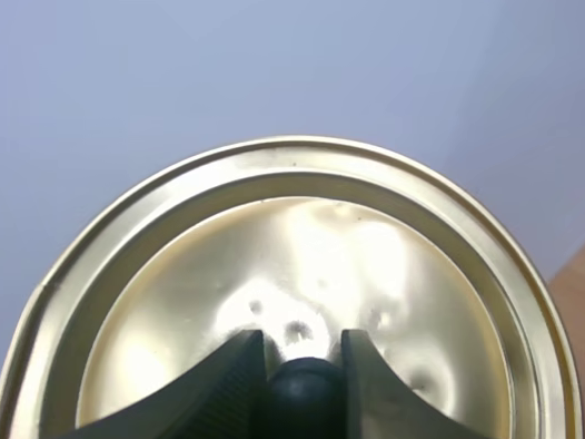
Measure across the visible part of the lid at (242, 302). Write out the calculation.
Physical size ~ 16.1 cm
Edge pixels: (41, 284), (564, 333)
Size in pixels = sqrt((564 - 41)**2 + (333 - 284)**2) = 525 px
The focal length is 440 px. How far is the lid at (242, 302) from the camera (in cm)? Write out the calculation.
Depth = focal length * physical size / size in pixels = 440 * 16.1 / 525 = 13.5 cm
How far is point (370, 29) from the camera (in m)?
0.286
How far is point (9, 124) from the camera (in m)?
0.212
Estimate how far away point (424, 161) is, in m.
0.354
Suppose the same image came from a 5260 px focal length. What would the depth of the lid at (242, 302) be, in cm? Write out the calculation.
Depth = focal length * physical size / size in pixels = 5260 * 16.1 / 525 = 161.3 cm
